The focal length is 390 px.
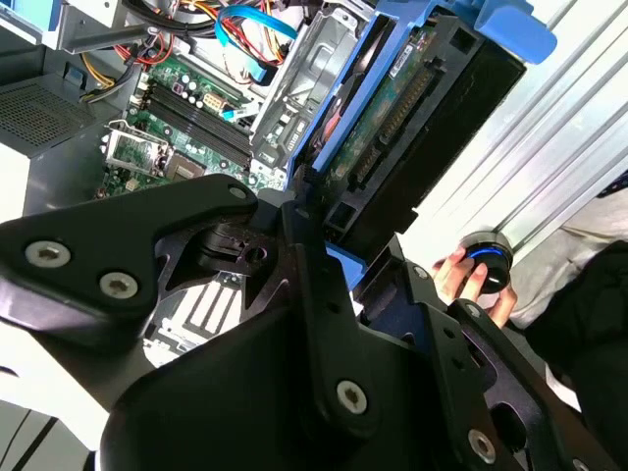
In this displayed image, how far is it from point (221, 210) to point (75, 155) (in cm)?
38.8

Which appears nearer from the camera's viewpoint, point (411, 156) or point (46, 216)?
point (46, 216)

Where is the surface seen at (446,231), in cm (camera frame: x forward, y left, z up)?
(50.0, -17.3, 0.3)

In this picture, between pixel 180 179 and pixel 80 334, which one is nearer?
pixel 80 334

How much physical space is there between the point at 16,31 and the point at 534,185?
1.672ft

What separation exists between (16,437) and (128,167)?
1157mm

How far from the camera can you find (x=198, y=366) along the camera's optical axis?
66mm

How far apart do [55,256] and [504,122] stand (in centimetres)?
45.3

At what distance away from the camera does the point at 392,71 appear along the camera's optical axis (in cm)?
11.9

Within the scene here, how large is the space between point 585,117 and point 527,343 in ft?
2.098

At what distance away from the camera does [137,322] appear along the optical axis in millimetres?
66

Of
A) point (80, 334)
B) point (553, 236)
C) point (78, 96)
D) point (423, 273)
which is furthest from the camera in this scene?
point (553, 236)

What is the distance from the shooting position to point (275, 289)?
0.101 m

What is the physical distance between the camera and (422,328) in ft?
0.323

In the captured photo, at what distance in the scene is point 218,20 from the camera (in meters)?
0.249

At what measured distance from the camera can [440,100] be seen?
108 mm

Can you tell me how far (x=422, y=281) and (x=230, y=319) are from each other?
436 millimetres

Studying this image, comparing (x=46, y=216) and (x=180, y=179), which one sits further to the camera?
(x=180, y=179)

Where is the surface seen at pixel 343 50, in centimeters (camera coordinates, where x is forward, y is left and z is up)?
(39.7, -3.2, 18.8)

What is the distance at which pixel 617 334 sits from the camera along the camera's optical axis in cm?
65.2

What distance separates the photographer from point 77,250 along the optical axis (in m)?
0.069

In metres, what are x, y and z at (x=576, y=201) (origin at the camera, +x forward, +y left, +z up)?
(0.455, -0.312, 0.038)

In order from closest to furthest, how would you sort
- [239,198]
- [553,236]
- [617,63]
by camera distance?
[239,198] < [617,63] < [553,236]
